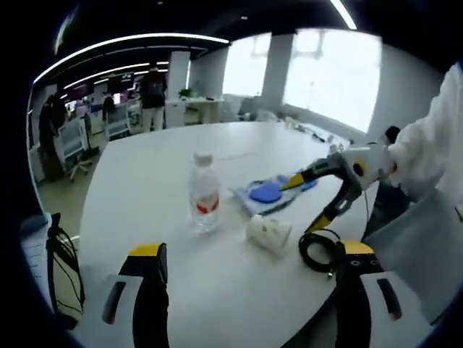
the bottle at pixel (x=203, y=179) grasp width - 5.4 centimeters
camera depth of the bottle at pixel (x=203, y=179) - 25.6 centimeters
